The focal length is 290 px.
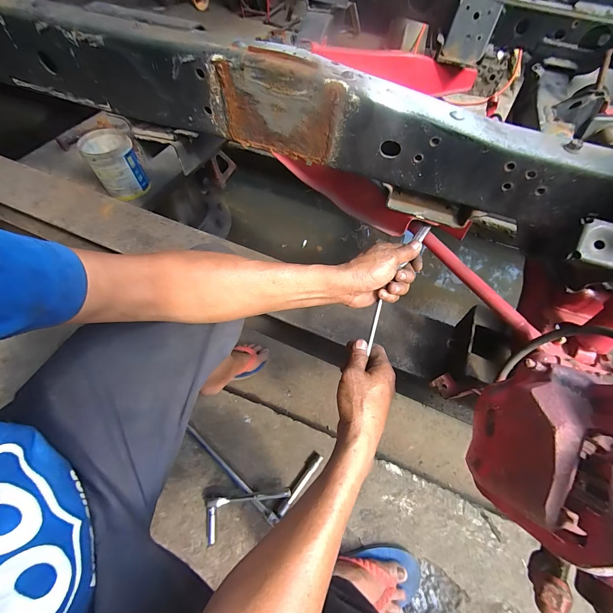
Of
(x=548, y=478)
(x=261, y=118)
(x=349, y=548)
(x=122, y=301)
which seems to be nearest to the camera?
(x=548, y=478)

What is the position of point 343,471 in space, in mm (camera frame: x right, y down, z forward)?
(37, 160, 288)

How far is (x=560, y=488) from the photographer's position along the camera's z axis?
0.203 meters

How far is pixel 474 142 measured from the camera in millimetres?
311

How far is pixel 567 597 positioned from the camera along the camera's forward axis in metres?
0.224

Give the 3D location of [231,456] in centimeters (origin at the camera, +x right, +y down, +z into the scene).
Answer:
(-17.9, 35.9, 71.8)

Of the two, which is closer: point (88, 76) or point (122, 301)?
point (122, 301)

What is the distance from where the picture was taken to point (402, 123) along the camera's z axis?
0.317m

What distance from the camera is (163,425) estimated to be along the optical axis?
1.332 ft

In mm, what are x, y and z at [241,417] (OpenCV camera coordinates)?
(-162, 281, 758)

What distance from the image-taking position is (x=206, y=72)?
1.083 ft

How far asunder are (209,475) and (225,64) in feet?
2.556

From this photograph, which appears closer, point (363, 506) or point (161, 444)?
point (161, 444)

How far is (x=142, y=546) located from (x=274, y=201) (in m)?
1.189

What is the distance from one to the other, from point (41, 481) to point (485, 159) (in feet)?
1.830

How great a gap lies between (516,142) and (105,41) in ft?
1.582

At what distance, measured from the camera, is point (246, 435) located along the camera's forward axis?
737 millimetres

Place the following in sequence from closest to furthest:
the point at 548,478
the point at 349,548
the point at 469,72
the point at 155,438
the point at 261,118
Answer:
1. the point at 548,478
2. the point at 261,118
3. the point at 155,438
4. the point at 349,548
5. the point at 469,72

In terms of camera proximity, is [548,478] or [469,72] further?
[469,72]

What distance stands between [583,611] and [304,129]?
3.340 feet

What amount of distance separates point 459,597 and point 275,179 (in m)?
1.415

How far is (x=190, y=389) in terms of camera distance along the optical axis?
1.376 feet

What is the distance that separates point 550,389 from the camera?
0.238 m
